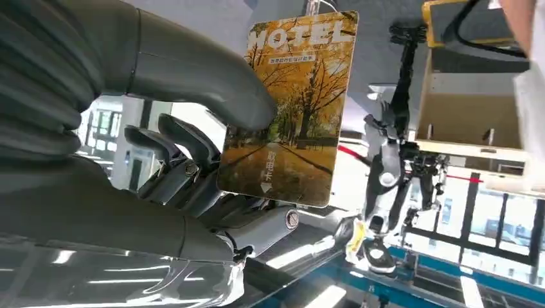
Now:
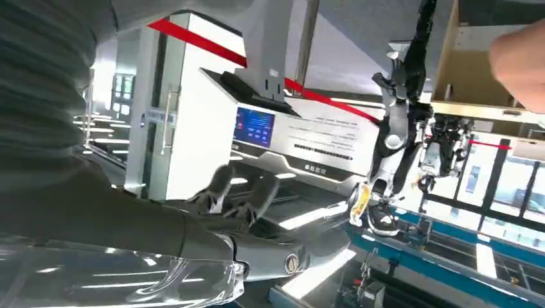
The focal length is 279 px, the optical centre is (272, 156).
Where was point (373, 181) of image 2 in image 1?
[370, 218]
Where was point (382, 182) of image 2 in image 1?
[378, 219]
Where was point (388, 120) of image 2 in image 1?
[380, 159]
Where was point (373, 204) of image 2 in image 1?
[368, 240]
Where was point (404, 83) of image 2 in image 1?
[393, 124]
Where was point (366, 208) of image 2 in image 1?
[361, 245]
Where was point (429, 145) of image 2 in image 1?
[410, 179]
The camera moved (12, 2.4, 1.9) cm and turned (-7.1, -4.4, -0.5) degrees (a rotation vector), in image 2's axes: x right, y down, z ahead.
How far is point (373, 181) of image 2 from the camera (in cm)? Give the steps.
Same point in image 1: (370, 218)
Lens distortion: small
Corrected for the turn = (370, 218) rotated by (7.1, 4.4, 0.5) degrees = (392, 185)
Shift in x = 392 - 373 = 19 px
Pixels from centre = 392 - 272 = 120 px
Depth = (focal length * move right - pixels from centre * move ahead) / shift = (279 * 12 - 120 * 1.9) / 19 = (3348 - 228) / 19 = 3120 / 19 = 164.2 cm
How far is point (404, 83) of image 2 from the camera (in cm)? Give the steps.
Same point in image 1: (393, 124)
Lens distortion: small
Corrected for the turn = (393, 124) rotated by (7.1, 4.4, 0.5) degrees = (423, 88)
Shift in x = 423 - 404 = 19 px
Pixels from centre = 423 - 272 = 151 px
Depth = (focal length * move right - pixels from centre * move ahead) / shift = (279 * 12 - 151 * 1.9) / 19 = (3348 - 286.9) / 19 = 3061.1 / 19 = 161.1 cm
